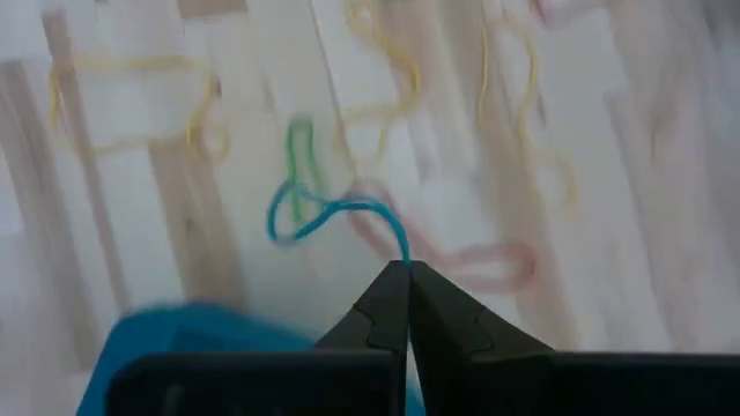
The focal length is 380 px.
<question>How far away from the viewer does the spot at pixel (x=451, y=245) sit? Answer in a sentence.</question>
<answer>The spot at pixel (x=451, y=245) lies at roughly 26.8 cm from the camera.</answer>
<question>Straight-line distance, the spot at pixel (x=446, y=17) to the spot at pixel (x=538, y=51)? Answer in a sentence.</question>
<answer>The spot at pixel (x=538, y=51) lies at a distance from the spot at pixel (x=446, y=17) of about 7.3 cm.</answer>
<question>If I'm looking through this camera, how far away is the spot at pixel (x=342, y=208)? Answer in a sentence.</question>
<answer>The range from the camera to the spot at pixel (x=342, y=208) is 26.2 cm.</answer>
